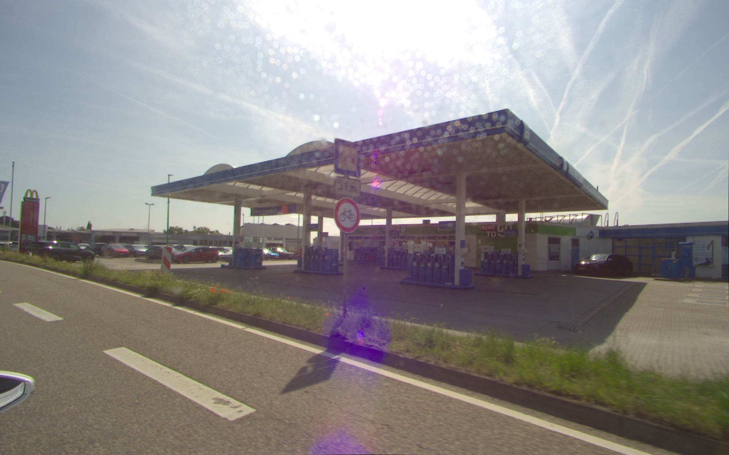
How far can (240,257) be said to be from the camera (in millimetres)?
27947

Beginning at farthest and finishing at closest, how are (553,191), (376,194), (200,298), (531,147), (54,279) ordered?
(376,194), (553,191), (54,279), (531,147), (200,298)

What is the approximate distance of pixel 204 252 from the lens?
120ft

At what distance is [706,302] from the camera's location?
13.8 m

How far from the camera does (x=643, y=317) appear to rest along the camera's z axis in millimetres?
10346

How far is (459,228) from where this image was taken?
16741 mm

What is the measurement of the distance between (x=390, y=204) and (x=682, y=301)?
18.2 metres

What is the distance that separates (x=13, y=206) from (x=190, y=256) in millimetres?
14618

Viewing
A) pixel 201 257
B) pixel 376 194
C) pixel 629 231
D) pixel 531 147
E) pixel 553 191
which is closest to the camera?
pixel 531 147

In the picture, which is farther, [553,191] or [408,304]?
[553,191]

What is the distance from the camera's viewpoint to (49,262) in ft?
64.8

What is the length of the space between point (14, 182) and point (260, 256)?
23956 millimetres

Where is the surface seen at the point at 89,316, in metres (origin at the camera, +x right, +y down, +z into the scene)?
(-5.32, 1.53, 7.20)

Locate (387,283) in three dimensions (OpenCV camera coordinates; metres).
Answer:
(1.11, 2.30, 18.37)

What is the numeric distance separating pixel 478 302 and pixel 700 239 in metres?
24.1

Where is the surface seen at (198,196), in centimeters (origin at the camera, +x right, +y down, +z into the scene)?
(-1281, -276, 2863)

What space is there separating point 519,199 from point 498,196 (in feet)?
5.45

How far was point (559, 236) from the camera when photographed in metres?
30.4

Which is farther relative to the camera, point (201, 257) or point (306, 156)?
point (201, 257)

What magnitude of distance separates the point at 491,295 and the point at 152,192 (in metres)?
25.0

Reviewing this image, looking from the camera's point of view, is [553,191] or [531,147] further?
[553,191]

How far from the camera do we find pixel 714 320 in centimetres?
1015

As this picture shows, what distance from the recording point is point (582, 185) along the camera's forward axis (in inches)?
748
